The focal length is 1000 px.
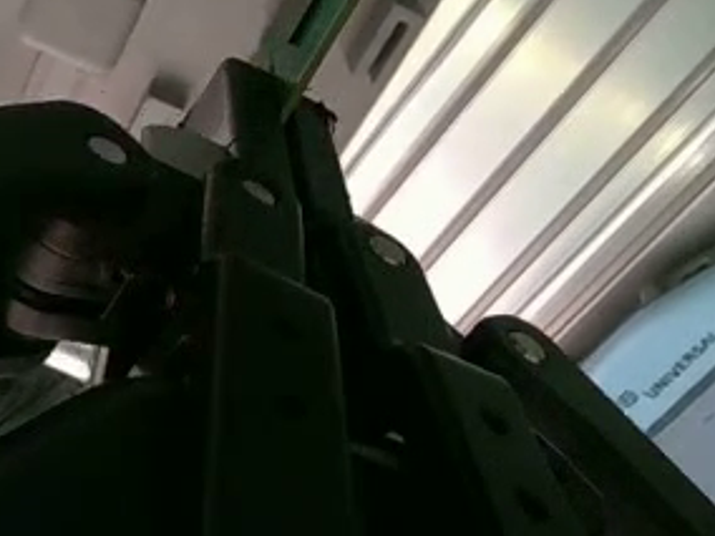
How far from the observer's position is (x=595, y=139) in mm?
460

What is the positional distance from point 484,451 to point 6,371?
5.1cm

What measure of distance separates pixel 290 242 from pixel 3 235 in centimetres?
3.4

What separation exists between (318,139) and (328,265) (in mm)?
30

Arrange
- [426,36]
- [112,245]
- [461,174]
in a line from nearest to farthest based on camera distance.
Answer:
[112,245], [426,36], [461,174]

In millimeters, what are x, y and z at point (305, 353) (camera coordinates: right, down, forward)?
(-5, 8, 94)

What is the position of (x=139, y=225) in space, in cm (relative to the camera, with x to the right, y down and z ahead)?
(-2.5, -0.5, 11.4)

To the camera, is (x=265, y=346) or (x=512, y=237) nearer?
(x=265, y=346)

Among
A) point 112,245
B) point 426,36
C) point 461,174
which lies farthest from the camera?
point 461,174

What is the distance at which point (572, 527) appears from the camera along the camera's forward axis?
90mm

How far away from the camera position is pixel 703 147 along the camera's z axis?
467mm

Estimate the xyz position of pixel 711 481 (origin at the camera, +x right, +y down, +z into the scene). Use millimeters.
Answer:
(178, 108, 555)

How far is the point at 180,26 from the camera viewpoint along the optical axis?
39.9 centimetres

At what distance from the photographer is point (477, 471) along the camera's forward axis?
0.298 feet

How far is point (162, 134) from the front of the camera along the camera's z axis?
0.14 m

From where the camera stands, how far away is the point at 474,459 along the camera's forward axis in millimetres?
92

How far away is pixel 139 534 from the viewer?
7.4cm

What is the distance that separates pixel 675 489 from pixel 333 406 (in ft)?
0.15

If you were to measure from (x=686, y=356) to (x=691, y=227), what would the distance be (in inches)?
2.34

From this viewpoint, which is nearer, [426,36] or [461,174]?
[426,36]

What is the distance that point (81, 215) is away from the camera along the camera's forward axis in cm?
10.7

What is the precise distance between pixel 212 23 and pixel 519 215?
0.17 meters
